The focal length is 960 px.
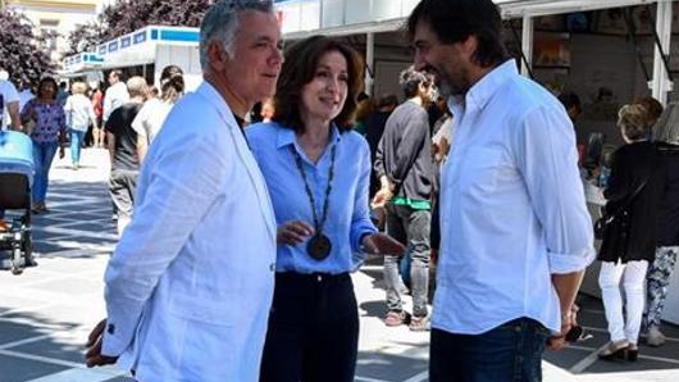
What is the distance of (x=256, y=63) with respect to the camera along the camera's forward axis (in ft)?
8.35

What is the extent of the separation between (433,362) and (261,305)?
0.63 metres

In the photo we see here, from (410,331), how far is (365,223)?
11.6 ft

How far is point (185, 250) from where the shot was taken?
7.60ft

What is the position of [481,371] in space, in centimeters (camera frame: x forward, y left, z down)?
(262, -38, 49)

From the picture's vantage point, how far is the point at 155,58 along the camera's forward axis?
23.5 meters

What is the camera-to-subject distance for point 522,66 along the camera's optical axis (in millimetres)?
9229

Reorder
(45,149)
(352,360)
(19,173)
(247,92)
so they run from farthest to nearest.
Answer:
(45,149)
(19,173)
(352,360)
(247,92)

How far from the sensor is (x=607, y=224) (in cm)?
623

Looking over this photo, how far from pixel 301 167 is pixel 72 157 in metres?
17.2

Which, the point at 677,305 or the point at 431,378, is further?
the point at 677,305

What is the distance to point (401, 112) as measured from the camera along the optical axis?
6.69m

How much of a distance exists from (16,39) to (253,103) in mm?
46673

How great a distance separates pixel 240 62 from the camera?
2.53 metres

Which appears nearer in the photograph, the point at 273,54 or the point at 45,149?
the point at 273,54

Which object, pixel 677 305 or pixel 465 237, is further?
pixel 677 305

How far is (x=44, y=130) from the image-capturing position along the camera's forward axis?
1234 cm

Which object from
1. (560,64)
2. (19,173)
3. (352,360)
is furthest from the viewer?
(560,64)

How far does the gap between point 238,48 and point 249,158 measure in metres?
0.30

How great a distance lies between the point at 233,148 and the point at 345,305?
100 centimetres

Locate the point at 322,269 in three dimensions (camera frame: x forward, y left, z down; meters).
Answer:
(3.17, 0.06, 0.26)

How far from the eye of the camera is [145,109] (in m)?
8.88

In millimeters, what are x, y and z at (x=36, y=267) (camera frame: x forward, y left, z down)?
(8844, 2750, 688)
